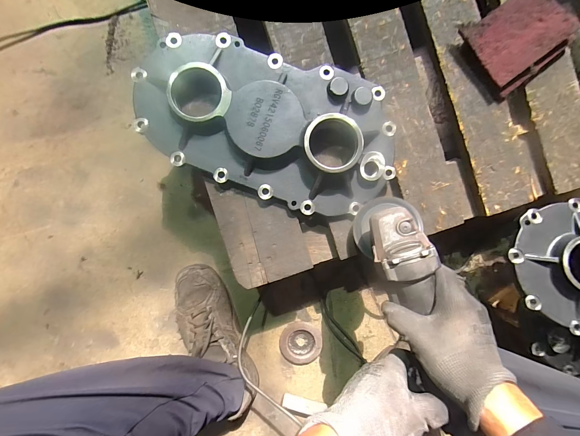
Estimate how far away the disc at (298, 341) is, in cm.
57.0
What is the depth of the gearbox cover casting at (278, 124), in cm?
40.8
